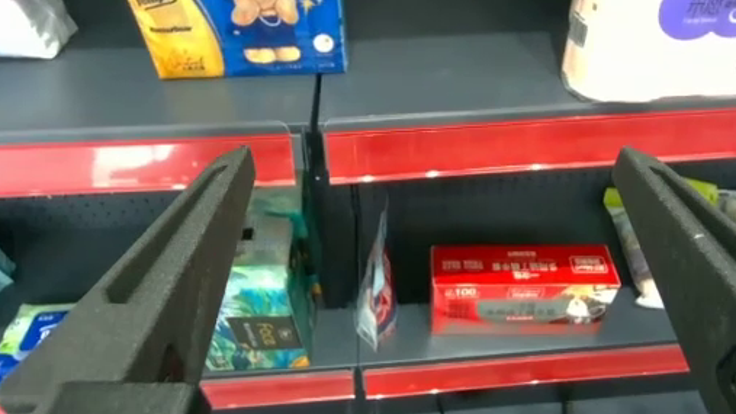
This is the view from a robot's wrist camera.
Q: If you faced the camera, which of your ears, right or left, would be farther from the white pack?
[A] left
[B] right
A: A
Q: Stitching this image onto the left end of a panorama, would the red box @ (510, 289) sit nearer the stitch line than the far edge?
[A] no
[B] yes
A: B
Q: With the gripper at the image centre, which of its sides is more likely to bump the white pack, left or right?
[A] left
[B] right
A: A
